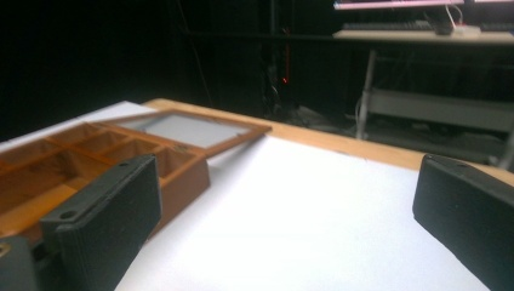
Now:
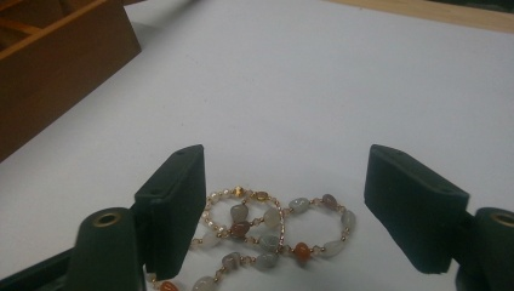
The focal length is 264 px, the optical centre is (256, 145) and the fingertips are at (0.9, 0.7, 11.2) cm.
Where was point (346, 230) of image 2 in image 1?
out of view
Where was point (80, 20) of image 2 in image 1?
[184, 172]
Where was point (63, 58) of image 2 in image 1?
[169, 196]
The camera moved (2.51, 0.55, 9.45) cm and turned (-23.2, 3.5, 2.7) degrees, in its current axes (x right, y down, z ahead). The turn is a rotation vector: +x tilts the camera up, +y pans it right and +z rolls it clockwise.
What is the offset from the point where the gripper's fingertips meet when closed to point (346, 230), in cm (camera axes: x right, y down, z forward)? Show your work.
In image 1: out of view, so can't triangulate
Depth by eye ≈ 13.9 cm
Right of the camera = (x − centre x) × depth / focal length = (346 − 256) × 13.9 / 264 = 4.7 cm
Down from the camera = (y − centre y) × depth / focal length = (230 − 145) × 13.9 / 264 = 4.5 cm
Offset = (right, down, depth) − fingertips = (4.7, 4.5, 13.9) − (0.9, 0.7, 11.2) = (3.8, 3.8, 2.7) cm
Between the fingers? no
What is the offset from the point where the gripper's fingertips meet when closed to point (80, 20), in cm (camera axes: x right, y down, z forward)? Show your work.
In image 1: (184, 172)
Lens distortion: small
Without the rotation = (184, 172) rotated by (23.2, -3.5, -2.7) degrees = (162, 66)
Shift in x = 162 − 80 = 82 px
Pixels from centre = 162 − 256 = -94 px
Depth = (focal length × move right − pixels from centre × move ahead) / shift = (264 × 2.51 − (-94) × 9.45) / 82 = (662.64 − (-888.3)) / 82 = 1550.94 / 82 = 18.9 cm
Right of the camera ≈ -12.8 cm
Down from the camera ≈ -9.1 cm
Offset = (right, down, depth) − fingertips = (-12.8, -9.1, 18.9) − (0.9, 0.7, 11.2) = (-13.7, -9.8, 7.7) cm
Between the fingers? no
